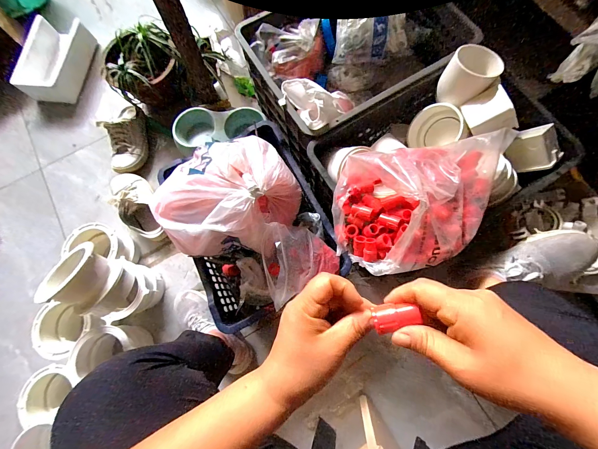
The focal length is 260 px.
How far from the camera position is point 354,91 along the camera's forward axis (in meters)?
0.733

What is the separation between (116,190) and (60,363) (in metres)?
0.466

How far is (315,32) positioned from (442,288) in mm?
702

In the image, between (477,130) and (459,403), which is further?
(459,403)

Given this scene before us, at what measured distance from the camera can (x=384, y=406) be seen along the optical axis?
664 millimetres

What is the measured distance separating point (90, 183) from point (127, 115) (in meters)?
0.265

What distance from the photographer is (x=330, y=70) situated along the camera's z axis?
683mm

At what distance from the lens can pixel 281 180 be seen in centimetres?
48.1

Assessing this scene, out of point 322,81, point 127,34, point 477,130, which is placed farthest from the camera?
point 127,34

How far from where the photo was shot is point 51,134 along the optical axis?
0.942 m

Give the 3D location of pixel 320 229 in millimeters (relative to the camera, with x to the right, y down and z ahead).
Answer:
(51, 12, 596)

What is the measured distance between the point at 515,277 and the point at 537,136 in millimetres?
281

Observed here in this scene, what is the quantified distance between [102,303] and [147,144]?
54.2 centimetres

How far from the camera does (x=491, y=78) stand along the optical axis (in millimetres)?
517

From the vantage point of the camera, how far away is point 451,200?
45.0cm

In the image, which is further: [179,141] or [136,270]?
[179,141]

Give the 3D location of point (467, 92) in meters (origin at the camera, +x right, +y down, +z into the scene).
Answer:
(0.357, -0.278, 0.543)

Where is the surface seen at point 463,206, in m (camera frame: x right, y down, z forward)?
(0.290, -0.031, 0.454)

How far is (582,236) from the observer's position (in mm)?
457

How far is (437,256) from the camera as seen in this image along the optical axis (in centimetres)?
41.0

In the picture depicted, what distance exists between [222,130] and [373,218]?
55.2cm

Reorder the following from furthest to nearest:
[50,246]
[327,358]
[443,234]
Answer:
1. [50,246]
2. [443,234]
3. [327,358]

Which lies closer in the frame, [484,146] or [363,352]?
[484,146]
